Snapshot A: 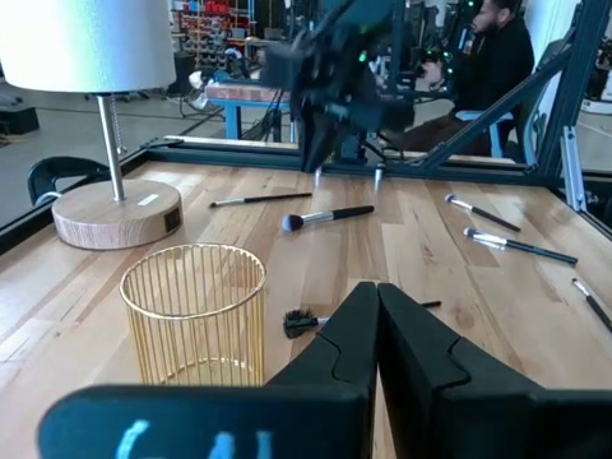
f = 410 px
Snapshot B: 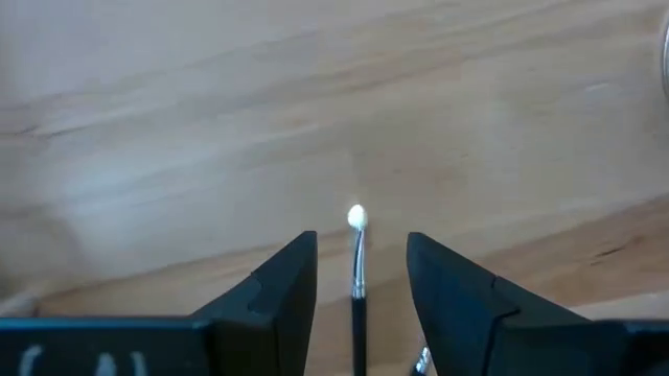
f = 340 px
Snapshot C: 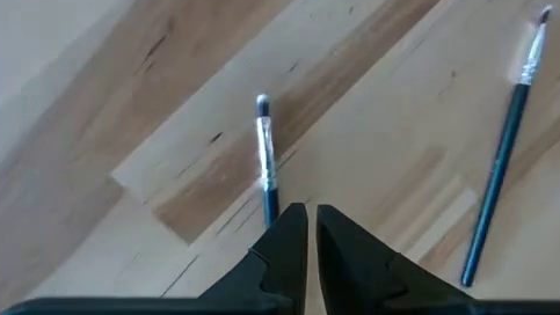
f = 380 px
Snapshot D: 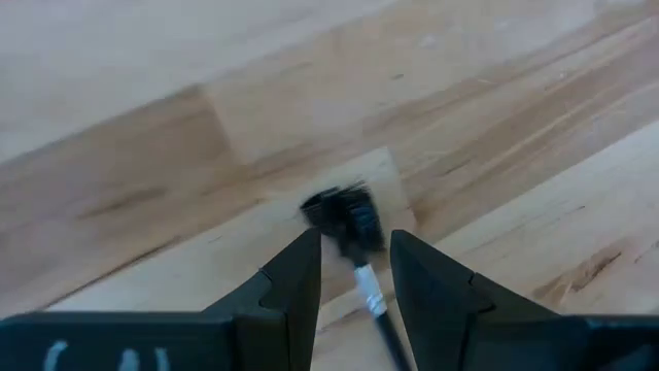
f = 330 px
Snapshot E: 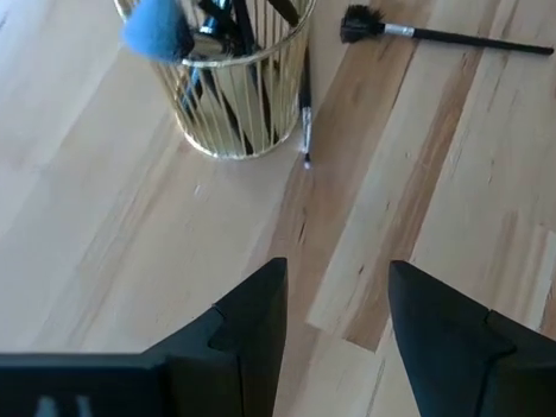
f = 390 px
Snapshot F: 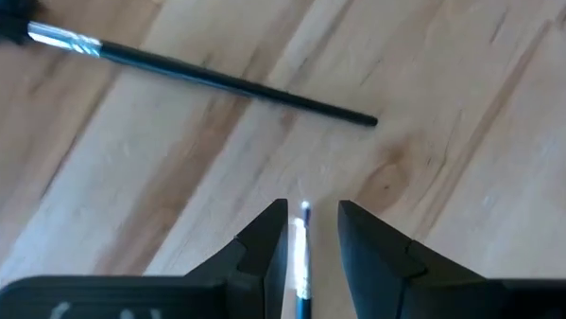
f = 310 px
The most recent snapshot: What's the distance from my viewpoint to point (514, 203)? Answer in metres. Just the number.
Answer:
0.137
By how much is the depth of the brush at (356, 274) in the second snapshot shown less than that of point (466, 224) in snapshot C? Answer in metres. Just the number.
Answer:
0.045
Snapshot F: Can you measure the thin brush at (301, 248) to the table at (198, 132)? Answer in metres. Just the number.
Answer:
0.062
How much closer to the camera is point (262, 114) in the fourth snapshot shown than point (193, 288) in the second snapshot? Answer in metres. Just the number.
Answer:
0.036
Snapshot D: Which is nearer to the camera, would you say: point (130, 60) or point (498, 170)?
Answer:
point (130, 60)
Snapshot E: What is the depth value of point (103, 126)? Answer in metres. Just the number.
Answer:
0.245
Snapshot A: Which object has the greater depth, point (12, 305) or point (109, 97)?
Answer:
point (109, 97)
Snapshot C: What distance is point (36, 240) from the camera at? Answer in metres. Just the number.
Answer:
0.146
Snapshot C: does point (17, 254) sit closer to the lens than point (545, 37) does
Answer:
yes
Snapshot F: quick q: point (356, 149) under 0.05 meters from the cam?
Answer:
no
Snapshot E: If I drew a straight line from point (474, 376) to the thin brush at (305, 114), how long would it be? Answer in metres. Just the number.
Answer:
0.205
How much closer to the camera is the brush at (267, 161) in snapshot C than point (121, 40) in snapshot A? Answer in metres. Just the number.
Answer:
0.244
